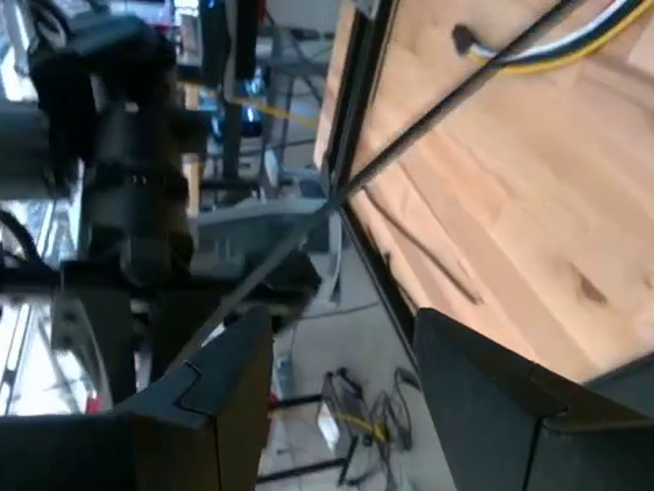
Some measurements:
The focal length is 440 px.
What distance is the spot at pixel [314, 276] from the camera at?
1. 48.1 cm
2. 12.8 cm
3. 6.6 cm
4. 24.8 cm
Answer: 4. 24.8 cm
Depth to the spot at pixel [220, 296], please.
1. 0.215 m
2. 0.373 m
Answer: 1. 0.215 m
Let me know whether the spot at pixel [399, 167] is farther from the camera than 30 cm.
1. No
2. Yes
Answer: 2. Yes
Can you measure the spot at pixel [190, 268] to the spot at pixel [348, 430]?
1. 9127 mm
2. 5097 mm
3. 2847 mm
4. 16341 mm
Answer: 3. 2847 mm
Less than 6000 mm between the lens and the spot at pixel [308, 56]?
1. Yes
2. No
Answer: 1. Yes
